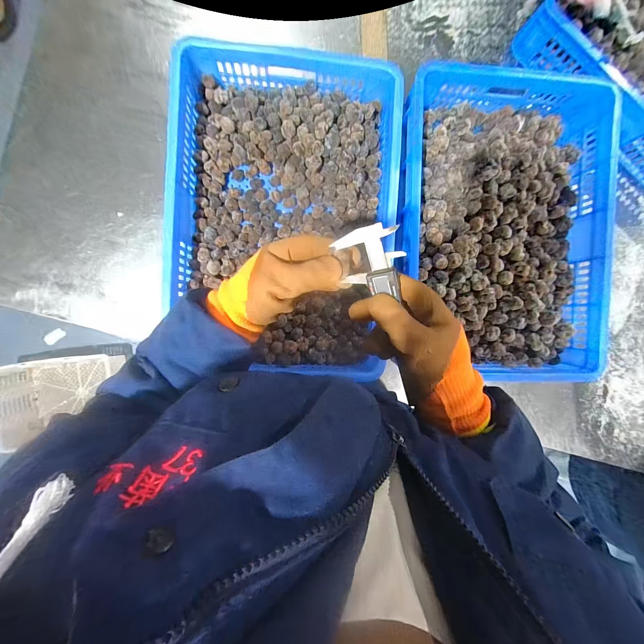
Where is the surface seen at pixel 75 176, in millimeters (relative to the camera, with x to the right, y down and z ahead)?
(-492, -291, 563)

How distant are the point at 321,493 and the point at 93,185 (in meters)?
0.724

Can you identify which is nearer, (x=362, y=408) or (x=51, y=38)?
(x=362, y=408)

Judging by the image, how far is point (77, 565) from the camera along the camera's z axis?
99mm

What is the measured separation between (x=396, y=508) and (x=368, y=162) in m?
0.581

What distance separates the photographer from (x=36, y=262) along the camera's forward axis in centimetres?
55.7

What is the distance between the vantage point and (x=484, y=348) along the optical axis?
0.601 m

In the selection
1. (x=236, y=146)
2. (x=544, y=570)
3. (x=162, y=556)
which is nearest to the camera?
(x=162, y=556)

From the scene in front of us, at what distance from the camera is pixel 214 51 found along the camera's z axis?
0.485m

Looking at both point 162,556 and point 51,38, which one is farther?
point 51,38

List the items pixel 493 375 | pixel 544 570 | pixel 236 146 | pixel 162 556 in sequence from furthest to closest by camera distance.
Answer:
pixel 493 375
pixel 236 146
pixel 544 570
pixel 162 556

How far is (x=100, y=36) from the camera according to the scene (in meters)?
0.565

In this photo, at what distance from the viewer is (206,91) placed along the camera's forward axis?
54.3 cm

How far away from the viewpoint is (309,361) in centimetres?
58.1

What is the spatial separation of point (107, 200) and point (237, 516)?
2.230 feet

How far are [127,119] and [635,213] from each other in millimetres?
1133

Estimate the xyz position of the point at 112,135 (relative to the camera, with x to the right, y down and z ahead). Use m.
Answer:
(-0.420, -0.373, 0.564)

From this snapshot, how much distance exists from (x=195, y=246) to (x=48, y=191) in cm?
30.3

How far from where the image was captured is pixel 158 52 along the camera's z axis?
0.557m

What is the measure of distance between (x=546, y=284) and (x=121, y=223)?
34.32 inches

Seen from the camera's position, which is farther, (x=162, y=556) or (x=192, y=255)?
(x=192, y=255)

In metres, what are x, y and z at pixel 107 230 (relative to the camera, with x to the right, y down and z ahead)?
(-0.430, -0.184, 0.565)

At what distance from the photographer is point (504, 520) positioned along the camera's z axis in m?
0.184
